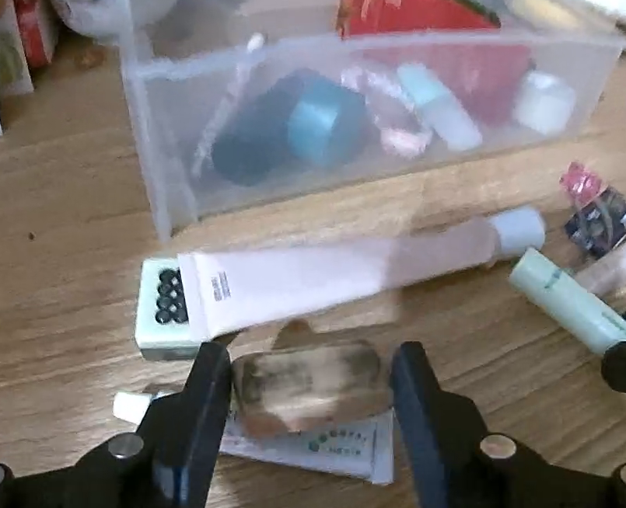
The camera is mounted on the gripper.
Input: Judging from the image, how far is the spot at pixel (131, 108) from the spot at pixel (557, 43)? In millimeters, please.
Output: Looks like 186 mm.
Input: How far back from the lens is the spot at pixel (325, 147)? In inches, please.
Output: About 7.6 in from the camera.
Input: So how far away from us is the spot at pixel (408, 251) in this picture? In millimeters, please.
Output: Looks like 173 mm.
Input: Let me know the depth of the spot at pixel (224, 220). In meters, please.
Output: Looks like 0.201 m.
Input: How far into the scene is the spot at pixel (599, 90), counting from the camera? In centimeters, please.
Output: 23.3 cm from the camera.
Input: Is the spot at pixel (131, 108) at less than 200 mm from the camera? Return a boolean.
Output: true
